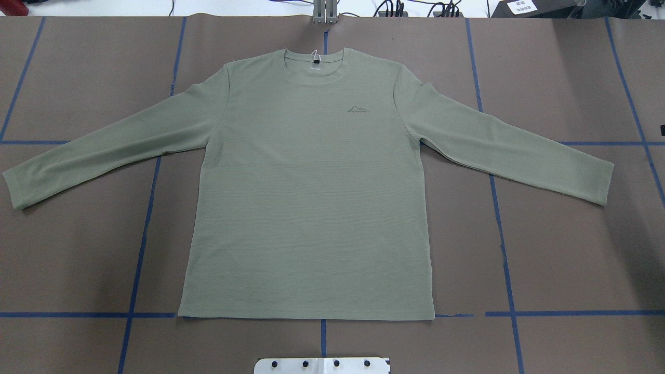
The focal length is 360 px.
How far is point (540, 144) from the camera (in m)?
0.900
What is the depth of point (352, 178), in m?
0.867
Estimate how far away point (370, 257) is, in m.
0.799
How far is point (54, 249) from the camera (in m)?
0.797
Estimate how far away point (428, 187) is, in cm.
85.9
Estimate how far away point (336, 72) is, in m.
0.973
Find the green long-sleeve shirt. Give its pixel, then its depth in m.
(309, 201), 0.846 m
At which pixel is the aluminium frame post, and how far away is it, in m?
(324, 12), 0.986 m
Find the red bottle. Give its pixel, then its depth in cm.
(10, 8), 111.8 cm
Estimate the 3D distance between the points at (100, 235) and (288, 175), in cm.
44.0
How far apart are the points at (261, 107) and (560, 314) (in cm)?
83.1
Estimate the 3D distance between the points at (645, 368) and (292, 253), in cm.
75.4
